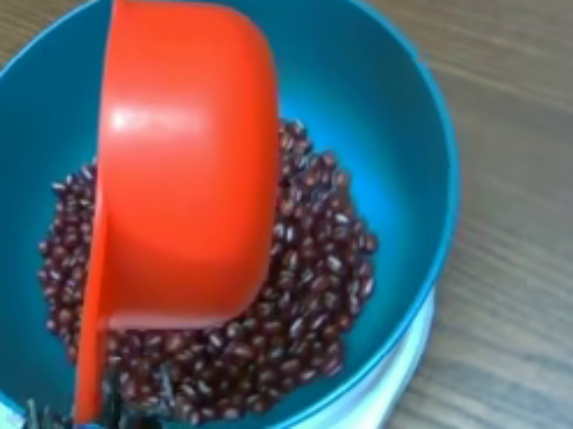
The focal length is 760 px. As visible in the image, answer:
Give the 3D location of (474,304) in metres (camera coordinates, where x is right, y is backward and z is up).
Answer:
(0.068, -0.310, -0.034)

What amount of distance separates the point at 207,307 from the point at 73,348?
16.3cm

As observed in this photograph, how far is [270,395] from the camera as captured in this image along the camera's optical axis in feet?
0.84

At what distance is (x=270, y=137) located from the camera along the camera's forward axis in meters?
0.12

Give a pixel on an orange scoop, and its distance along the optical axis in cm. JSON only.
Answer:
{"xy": [186, 158], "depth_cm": 11.0}

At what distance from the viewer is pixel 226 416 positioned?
255 mm

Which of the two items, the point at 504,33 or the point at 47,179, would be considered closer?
the point at 47,179

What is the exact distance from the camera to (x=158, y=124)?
109 millimetres

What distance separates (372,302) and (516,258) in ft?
0.25

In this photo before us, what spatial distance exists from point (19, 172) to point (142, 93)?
0.19m

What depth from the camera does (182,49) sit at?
115 millimetres

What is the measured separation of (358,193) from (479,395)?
0.08 meters

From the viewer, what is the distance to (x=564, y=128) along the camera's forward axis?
0.34 metres

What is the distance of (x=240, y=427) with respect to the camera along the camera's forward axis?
24.6cm

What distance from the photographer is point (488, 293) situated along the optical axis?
0.31m

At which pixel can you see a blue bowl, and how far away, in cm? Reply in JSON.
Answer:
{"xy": [414, 142], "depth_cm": 24.9}

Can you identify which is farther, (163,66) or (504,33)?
(504,33)

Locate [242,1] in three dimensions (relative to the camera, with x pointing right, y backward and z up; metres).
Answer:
(-0.016, -0.270, 0.076)

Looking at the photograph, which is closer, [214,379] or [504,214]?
[214,379]
